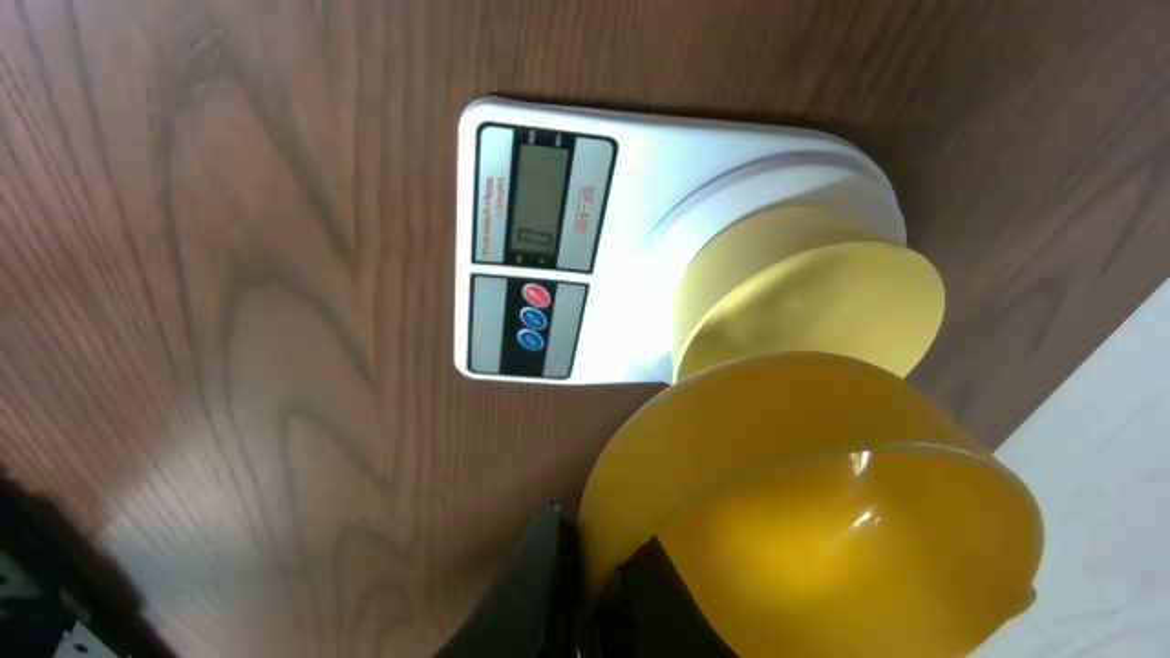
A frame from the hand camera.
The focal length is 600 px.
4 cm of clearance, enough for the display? Yep
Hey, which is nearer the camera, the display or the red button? The display
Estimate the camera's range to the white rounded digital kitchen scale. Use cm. 28 cm
